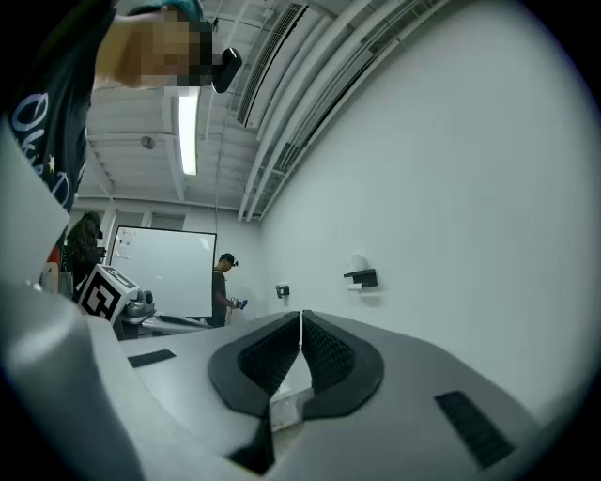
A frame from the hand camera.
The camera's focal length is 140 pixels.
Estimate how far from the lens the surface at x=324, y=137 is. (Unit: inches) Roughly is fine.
51 in
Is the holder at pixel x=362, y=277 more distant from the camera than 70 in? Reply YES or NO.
NO
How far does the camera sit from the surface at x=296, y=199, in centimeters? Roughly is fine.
169 cm
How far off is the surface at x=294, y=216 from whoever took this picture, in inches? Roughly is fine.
67 in
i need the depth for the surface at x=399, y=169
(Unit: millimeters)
657 mm
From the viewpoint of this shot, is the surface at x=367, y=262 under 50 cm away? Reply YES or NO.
NO
